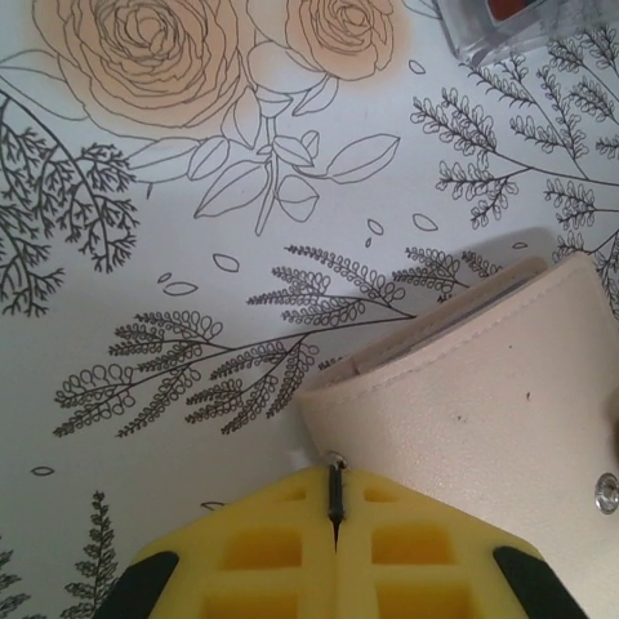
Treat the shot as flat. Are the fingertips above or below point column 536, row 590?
above

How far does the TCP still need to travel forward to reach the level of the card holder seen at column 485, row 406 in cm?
1.5

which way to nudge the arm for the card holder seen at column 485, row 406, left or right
right

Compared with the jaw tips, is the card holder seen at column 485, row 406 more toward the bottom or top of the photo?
top

